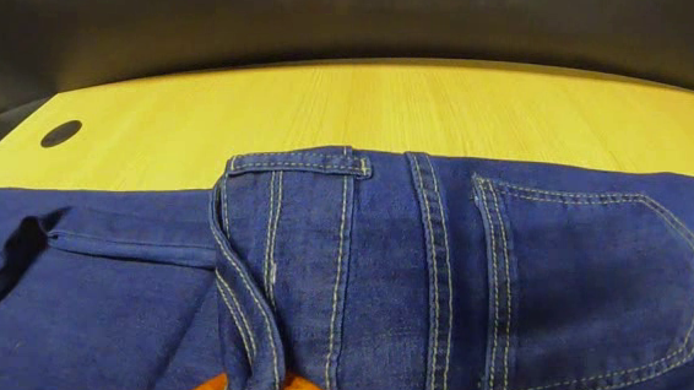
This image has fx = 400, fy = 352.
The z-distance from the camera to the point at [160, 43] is 34.3 centimeters.
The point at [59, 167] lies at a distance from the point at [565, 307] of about 35.4 centimeters.
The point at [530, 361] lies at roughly 13.0 centimeters from the camera.
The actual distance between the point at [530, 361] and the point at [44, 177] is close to 34.7 centimeters.
